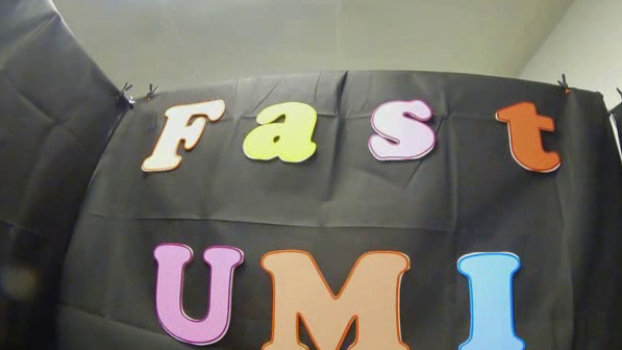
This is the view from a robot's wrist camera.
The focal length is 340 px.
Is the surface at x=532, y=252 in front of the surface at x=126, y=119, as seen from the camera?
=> Yes
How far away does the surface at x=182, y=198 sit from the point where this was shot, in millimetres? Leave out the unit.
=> 950
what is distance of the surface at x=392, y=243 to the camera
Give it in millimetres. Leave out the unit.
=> 772
